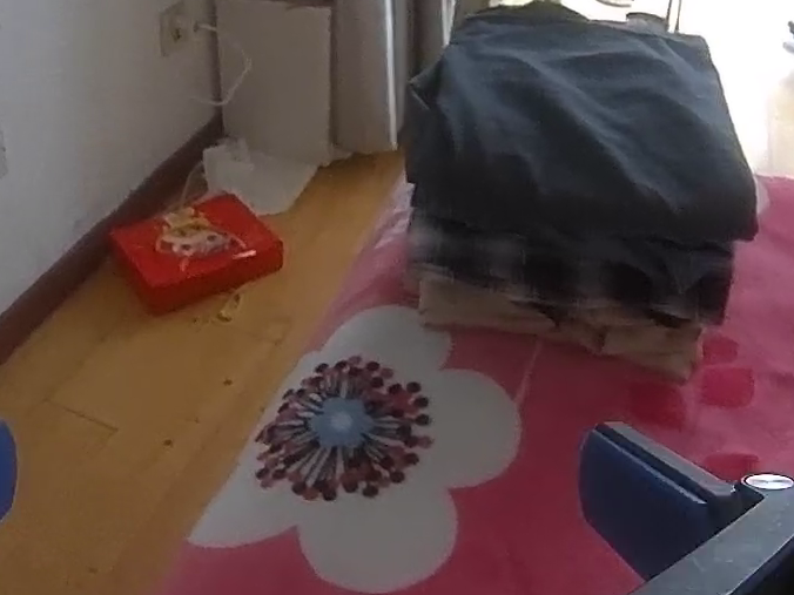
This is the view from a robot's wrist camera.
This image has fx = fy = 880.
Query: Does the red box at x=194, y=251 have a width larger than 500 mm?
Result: No.
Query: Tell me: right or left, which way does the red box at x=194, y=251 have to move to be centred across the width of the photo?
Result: Right.
